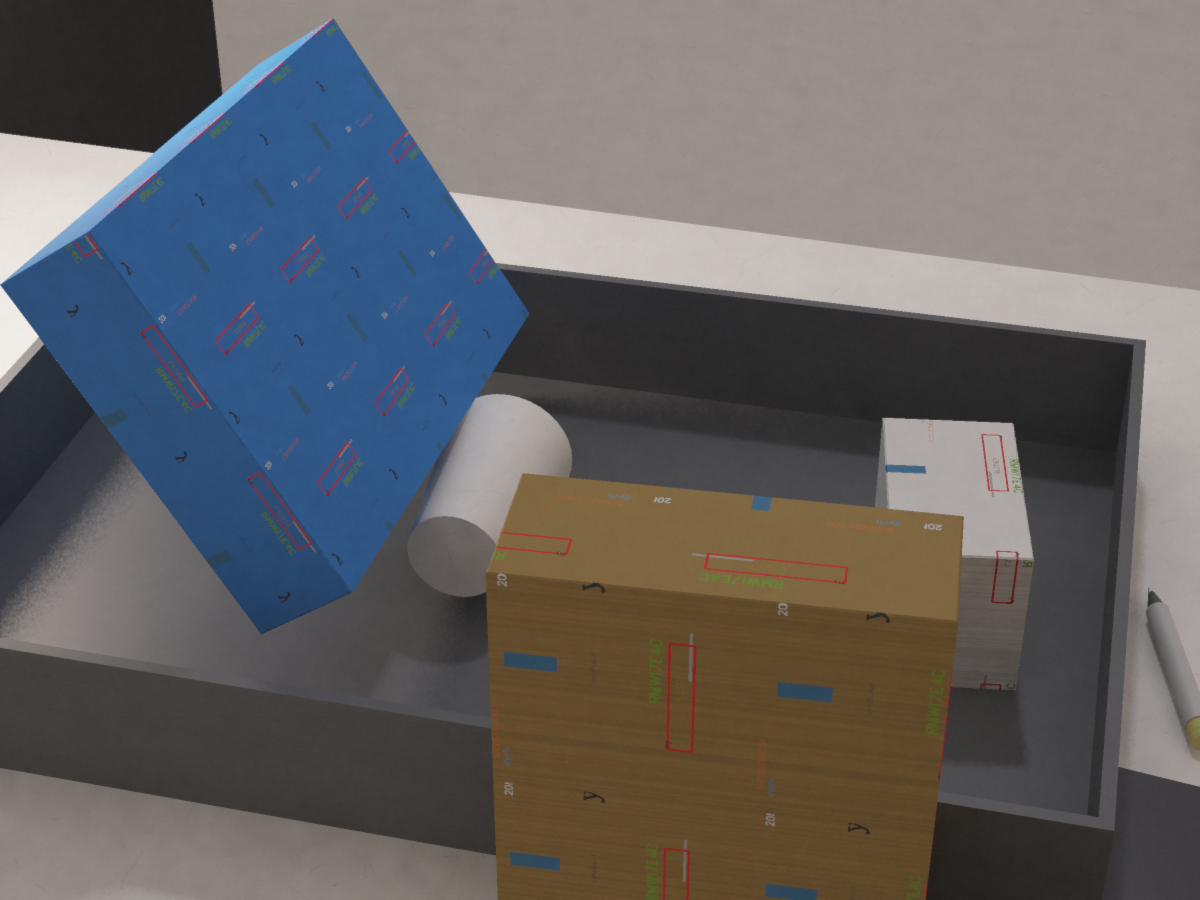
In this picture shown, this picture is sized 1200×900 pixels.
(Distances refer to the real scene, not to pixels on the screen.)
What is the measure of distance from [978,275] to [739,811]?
0.687 metres

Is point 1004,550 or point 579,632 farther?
point 1004,550

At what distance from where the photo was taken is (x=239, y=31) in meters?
3.975

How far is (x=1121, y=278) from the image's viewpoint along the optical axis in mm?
3188

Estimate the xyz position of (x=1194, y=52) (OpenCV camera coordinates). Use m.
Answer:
(1.083, -0.724, 3.892)

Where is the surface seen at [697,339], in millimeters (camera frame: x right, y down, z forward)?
(57, -65, 1250)

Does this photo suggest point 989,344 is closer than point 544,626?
No

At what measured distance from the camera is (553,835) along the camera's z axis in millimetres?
819

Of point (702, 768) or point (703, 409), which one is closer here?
point (702, 768)

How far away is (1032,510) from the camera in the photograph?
1176 millimetres

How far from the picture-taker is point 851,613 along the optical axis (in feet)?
2.415

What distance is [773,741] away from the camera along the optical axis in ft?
2.539

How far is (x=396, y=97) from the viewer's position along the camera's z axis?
372.9cm

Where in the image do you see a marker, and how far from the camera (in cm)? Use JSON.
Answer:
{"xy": [1175, 665], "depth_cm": 105.2}

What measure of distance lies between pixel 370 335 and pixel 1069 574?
38.7 centimetres

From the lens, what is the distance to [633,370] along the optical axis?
127.3 cm

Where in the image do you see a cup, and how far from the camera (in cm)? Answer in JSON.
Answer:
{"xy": [481, 489], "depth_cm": 108.2}

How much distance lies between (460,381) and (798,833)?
0.414 meters

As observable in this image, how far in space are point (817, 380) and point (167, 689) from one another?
0.459 meters
